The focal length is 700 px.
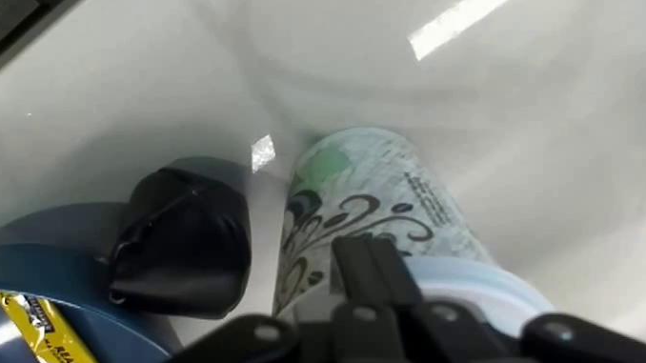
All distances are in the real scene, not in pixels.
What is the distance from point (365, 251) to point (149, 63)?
134 millimetres

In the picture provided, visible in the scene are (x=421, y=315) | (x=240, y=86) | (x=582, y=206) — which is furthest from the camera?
(x=582, y=206)

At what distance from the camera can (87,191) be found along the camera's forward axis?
11.03 inches

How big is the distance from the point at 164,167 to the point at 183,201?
34 mm

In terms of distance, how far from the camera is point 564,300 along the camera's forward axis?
0.334 m

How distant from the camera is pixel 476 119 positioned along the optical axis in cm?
28.0

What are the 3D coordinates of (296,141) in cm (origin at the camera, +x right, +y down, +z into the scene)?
(-1.1, -1.6, 27.7)

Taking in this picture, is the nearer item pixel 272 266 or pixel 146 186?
pixel 146 186

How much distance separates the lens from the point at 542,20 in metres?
0.261

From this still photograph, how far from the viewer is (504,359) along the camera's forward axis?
0.111 meters

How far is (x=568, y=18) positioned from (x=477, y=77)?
1.42 inches

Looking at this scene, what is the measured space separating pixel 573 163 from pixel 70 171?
0.203m

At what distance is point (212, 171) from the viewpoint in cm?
28.1

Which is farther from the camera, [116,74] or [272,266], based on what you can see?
[272,266]

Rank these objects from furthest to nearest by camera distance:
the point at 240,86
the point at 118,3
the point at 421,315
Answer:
the point at 240,86 > the point at 118,3 > the point at 421,315

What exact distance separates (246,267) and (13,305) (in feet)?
0.385

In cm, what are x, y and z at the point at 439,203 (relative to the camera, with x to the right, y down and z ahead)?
(3.7, 0.7, 22.9)

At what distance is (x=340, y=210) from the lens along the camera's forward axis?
0.225m

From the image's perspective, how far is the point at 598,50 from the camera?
0.269 meters

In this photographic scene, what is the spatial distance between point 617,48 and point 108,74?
0.187 m

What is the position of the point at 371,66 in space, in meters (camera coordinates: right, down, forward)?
(0.017, -0.043, 0.264)

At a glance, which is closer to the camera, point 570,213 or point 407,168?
point 407,168

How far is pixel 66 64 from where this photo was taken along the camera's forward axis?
25.1 centimetres
